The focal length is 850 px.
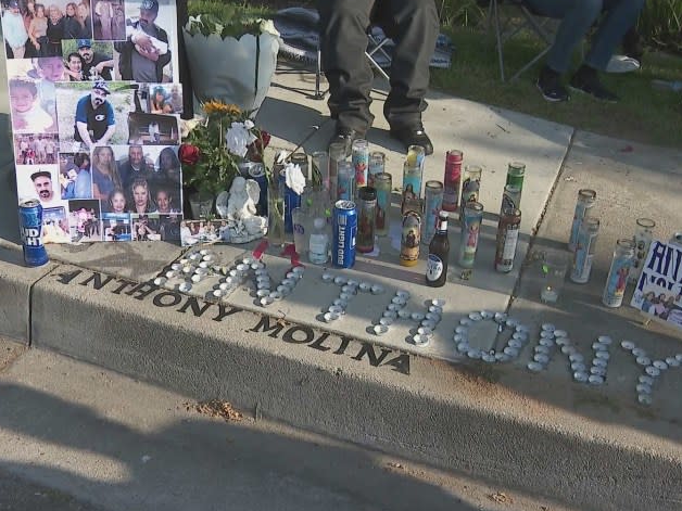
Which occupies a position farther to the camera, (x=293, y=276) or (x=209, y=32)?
(x=209, y=32)

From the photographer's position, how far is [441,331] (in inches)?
123

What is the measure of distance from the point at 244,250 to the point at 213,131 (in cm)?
54

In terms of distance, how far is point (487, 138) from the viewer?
4653 mm

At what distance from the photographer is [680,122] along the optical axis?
4946mm

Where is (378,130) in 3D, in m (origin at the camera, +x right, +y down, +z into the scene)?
(0.21, -0.69, 4.69)

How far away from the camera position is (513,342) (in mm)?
3075

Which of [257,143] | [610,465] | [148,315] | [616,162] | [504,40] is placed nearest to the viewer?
[610,465]

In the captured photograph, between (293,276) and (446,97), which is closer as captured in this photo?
(293,276)

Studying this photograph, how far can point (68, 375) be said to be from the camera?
3.27 metres

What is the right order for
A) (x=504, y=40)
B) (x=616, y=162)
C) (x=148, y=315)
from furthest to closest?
(x=504, y=40) → (x=616, y=162) → (x=148, y=315)

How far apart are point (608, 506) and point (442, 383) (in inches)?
25.9

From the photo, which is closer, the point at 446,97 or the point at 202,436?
the point at 202,436

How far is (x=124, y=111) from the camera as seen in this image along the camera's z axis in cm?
340

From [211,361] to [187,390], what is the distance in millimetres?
173

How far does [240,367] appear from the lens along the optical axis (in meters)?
3.06

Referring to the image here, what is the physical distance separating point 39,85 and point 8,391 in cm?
119

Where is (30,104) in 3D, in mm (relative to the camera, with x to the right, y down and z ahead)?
(-1229, -599, 3369)

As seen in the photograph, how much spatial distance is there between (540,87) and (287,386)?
3051mm

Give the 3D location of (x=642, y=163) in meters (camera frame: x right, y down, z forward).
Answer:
(1.61, -0.49, 4.50)

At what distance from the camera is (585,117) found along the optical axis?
4975 mm

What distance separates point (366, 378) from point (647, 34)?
4.41 metres

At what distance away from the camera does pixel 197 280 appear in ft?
11.0
